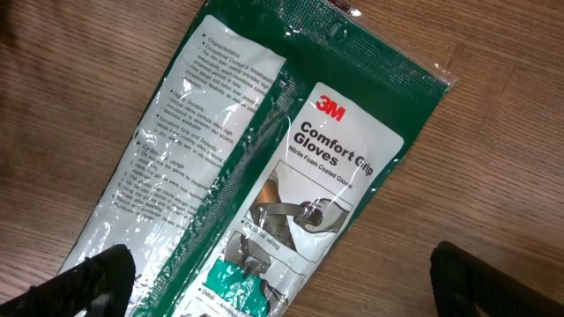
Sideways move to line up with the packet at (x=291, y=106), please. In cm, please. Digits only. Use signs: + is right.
0.5
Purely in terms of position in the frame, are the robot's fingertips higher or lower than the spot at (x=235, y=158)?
lower
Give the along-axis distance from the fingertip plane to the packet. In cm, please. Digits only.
8.0
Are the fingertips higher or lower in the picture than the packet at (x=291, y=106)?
lower
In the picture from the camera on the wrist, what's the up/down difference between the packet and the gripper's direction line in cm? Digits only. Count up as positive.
3.0
